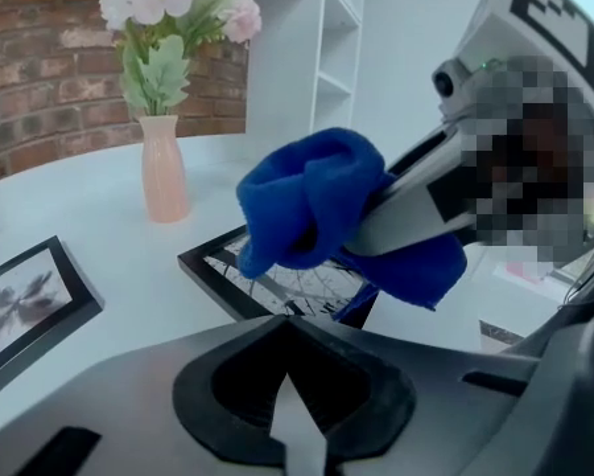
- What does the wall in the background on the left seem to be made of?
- Reddish-brown brick
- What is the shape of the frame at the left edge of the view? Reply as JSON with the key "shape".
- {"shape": "rectangular"}
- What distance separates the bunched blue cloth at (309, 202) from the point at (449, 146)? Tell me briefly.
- Best guess: 66 mm.
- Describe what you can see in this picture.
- A gripper holds a bunched blue cloth above a white surface with two black-framed pictures and a pink vase of flowers, with a brick wall and white shelves behind.
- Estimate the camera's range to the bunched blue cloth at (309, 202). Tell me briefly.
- It's 75 mm away.
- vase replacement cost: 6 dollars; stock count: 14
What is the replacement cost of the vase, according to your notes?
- 6 dollars
